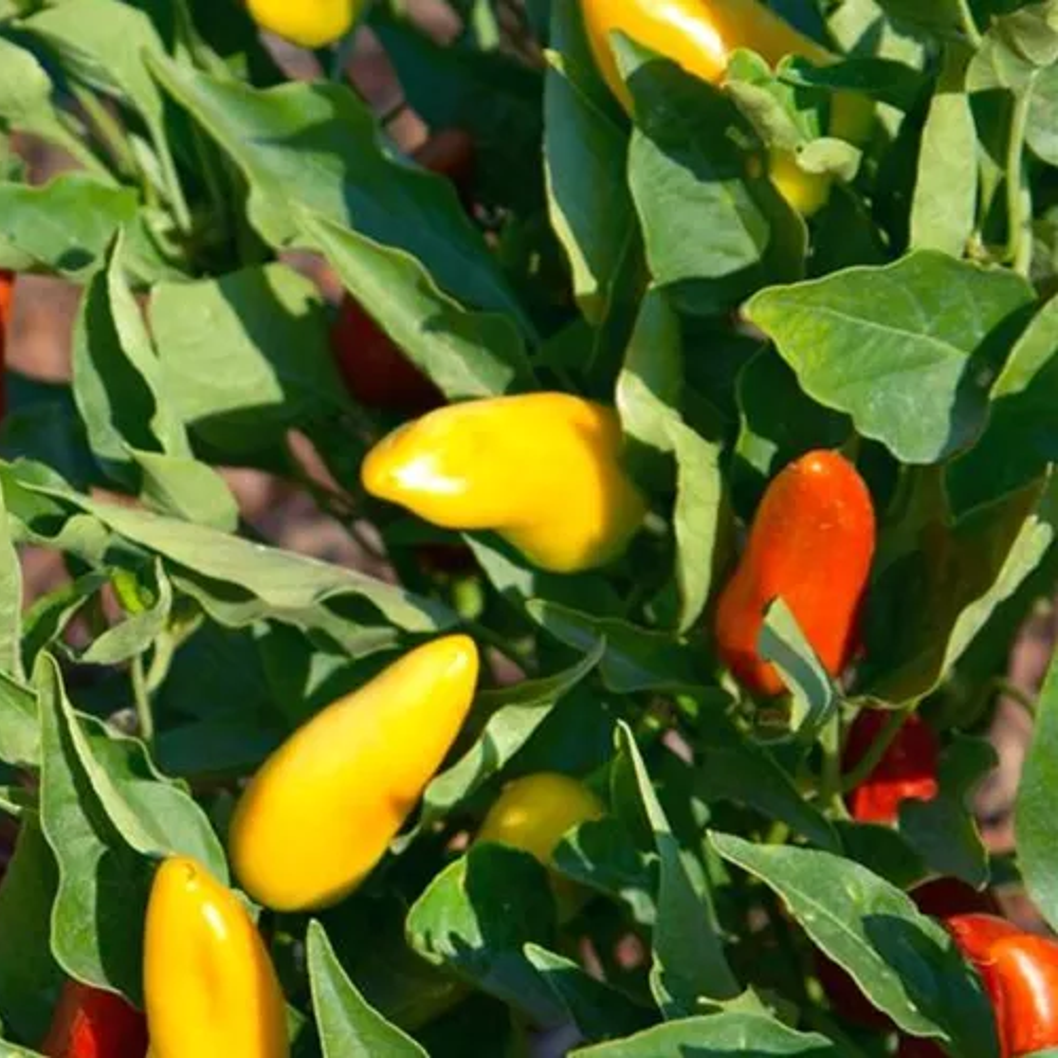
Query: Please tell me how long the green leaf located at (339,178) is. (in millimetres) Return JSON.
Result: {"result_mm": 93}
